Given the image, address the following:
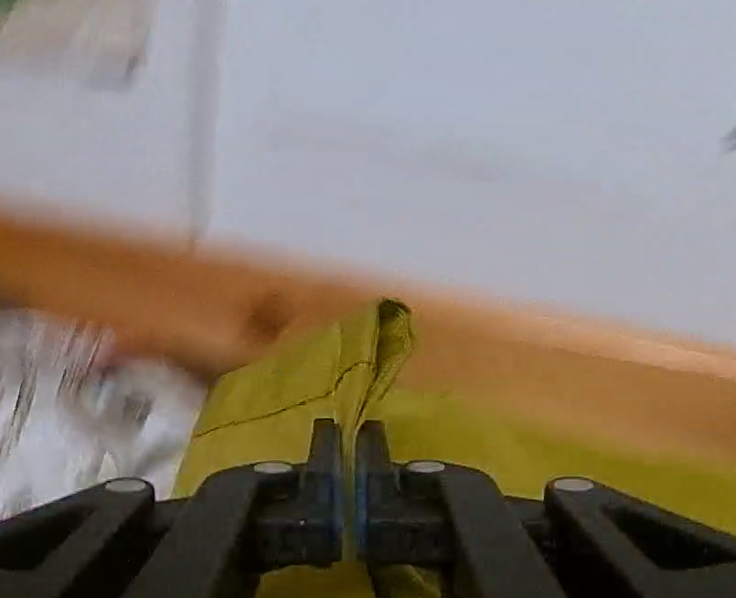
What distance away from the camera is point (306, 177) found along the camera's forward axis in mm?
391

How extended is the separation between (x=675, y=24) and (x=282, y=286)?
0.238 m

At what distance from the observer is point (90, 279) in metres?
0.369

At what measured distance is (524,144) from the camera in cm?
34.1

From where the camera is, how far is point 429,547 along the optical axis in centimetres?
9.2

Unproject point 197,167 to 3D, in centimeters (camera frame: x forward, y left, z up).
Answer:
(41.6, 10.8, 8.3)

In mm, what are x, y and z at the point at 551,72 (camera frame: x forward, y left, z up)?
(325, -95, 115)

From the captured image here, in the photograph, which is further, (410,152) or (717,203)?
(410,152)

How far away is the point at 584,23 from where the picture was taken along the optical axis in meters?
0.312

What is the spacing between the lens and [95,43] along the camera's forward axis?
418 mm

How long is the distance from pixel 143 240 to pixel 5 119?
0.740ft

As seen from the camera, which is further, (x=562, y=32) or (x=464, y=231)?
(x=464, y=231)

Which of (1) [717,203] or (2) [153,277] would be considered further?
(2) [153,277]

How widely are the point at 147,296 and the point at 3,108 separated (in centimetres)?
24.7

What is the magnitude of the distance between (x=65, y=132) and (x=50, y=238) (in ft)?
0.372

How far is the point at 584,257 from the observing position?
1.132 feet

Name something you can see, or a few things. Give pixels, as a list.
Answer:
- olive-green jacket (329,369)

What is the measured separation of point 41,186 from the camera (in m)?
0.468
